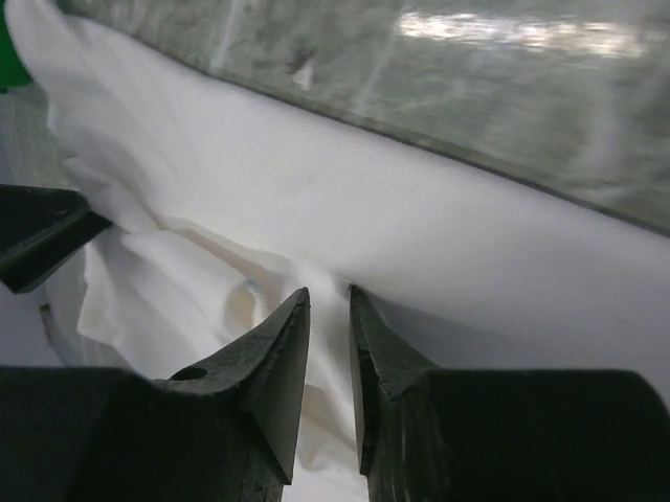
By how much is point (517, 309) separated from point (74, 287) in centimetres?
48.7

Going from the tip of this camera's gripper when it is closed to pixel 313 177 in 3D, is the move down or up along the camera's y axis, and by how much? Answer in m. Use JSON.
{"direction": "up", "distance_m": 0.044}

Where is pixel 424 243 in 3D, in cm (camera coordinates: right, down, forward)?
(2.4, -0.2, 12.4)

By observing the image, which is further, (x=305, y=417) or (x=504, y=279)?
(x=305, y=417)

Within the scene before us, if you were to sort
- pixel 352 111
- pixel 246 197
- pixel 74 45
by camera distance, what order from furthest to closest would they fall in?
pixel 74 45, pixel 246 197, pixel 352 111

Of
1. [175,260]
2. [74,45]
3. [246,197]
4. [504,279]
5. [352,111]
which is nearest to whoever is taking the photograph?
[504,279]

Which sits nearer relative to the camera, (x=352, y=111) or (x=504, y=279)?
(x=504, y=279)

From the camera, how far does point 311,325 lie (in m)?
0.168

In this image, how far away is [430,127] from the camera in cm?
11.4

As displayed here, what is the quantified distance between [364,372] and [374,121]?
75 mm

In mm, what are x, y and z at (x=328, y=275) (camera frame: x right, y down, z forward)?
(-6, 10, 156)

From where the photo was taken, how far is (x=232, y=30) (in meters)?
0.157

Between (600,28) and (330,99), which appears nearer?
(600,28)

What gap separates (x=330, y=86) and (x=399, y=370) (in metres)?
0.095

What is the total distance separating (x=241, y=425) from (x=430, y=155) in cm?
8.5

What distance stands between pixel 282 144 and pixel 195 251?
3.45 inches

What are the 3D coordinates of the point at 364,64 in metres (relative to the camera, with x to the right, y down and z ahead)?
(0.006, -0.055, 0.122)

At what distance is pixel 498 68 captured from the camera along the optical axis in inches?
3.86

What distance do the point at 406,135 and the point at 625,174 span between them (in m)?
0.056

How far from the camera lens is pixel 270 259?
181 mm

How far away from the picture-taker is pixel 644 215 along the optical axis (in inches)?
3.43

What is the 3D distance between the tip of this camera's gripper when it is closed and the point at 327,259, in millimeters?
15

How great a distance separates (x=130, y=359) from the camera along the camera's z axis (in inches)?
13.47

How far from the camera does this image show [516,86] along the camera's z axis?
0.097 m

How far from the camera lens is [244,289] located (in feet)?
0.635

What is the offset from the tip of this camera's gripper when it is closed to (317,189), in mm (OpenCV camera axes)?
(-4, -40, -1)

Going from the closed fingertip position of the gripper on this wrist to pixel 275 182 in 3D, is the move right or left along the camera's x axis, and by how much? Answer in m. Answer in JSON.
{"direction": "left", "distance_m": 0.021}
